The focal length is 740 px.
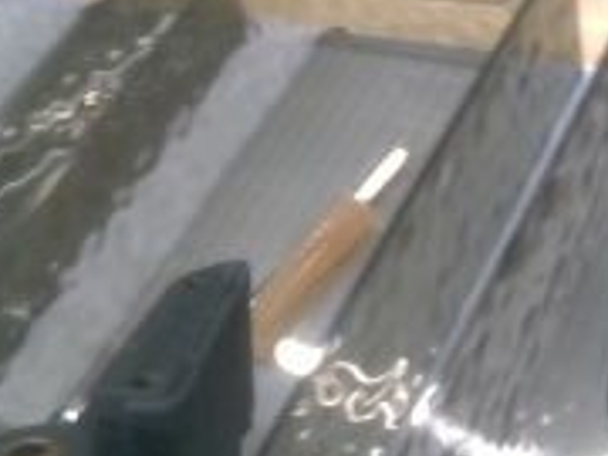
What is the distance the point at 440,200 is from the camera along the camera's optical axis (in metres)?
0.243

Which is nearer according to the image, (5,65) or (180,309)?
(180,309)

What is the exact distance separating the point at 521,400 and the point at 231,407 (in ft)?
0.602

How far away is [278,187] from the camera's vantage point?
357 millimetres

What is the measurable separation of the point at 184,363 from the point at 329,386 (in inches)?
5.62

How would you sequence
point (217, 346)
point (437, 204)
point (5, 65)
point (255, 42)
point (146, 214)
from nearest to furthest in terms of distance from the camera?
point (217, 346), point (437, 204), point (146, 214), point (255, 42), point (5, 65)

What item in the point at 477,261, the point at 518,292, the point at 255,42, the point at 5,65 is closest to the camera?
the point at 518,292

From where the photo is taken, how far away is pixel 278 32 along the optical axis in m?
0.384

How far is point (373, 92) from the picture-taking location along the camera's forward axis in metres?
0.370

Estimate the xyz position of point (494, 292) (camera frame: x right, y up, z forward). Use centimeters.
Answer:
(5.4, -1.8, 20.1)

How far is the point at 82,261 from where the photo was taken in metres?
0.322

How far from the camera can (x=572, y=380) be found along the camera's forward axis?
252 mm

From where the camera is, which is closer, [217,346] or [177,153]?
[217,346]

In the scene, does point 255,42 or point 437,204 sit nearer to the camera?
point 437,204

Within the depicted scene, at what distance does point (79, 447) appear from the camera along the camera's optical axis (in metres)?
0.068

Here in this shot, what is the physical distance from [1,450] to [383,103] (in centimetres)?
31.3

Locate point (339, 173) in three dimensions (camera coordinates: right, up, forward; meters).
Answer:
(0.017, 0.025, 0.347)

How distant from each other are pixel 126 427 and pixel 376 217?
0.258m

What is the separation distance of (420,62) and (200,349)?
12.35 inches

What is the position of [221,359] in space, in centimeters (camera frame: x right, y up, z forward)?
(-0.9, -1.5, 8.3)

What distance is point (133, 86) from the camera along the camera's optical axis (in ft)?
1.057

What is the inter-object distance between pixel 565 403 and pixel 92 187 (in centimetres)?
20.8

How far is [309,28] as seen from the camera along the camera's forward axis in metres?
0.400
